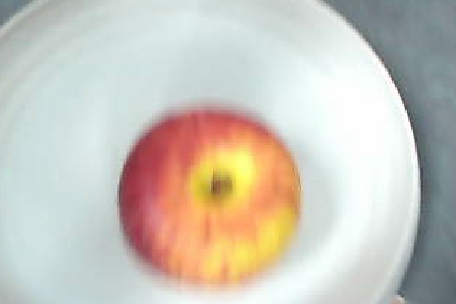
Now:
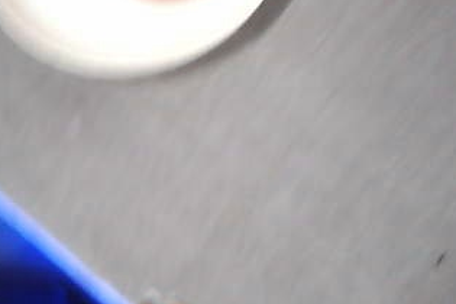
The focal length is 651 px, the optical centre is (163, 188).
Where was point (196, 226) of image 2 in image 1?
out of view
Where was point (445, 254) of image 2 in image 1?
out of view
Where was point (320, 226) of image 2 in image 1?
out of view
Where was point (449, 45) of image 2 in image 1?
out of view
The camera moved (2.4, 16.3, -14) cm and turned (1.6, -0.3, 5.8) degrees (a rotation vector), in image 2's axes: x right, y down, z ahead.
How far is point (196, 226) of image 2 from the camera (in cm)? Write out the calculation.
In image 1: out of view, so can't triangulate
Estimated depth ≈ 38.0 cm
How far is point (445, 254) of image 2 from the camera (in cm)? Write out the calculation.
In image 1: out of view, so can't triangulate
Estimated depth ≈ 36.0 cm
